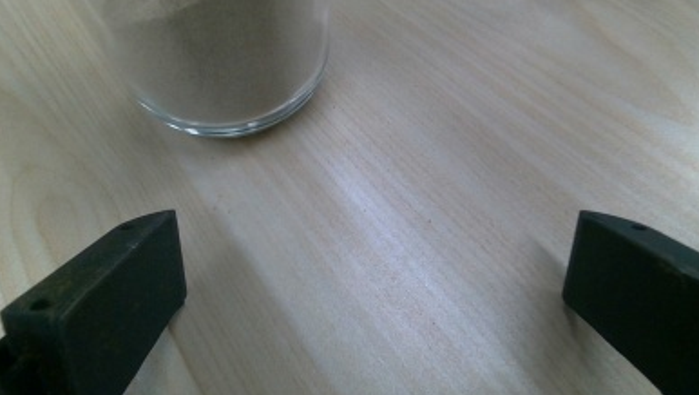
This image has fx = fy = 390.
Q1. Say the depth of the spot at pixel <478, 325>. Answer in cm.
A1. 12.6 cm

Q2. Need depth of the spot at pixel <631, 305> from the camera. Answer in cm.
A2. 7.9 cm

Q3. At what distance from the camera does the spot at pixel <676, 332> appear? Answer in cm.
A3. 7.0 cm

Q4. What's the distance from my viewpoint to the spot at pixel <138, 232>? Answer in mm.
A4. 80 mm

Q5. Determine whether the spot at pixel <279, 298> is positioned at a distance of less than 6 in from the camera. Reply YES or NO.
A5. YES

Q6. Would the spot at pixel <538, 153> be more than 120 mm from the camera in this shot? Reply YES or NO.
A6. YES

